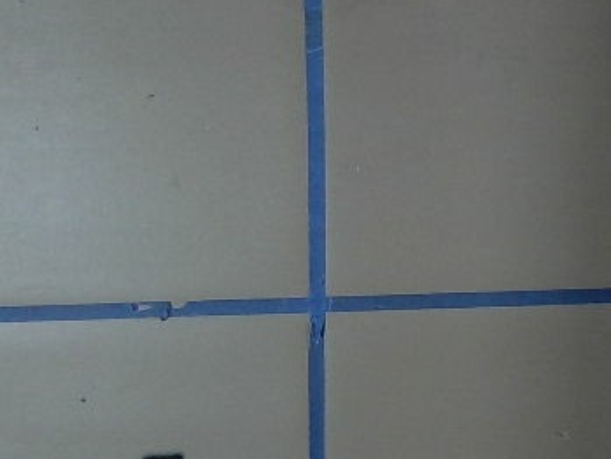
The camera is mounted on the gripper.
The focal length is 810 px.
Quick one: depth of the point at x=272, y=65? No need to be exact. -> 46 cm
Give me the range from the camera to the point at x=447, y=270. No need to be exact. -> 50 cm
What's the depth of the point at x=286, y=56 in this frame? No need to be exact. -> 46 cm
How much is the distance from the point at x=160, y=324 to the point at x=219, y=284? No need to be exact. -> 4 cm
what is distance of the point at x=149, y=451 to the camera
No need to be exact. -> 53 cm
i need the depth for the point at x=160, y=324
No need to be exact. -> 51 cm
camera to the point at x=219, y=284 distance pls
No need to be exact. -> 50 cm
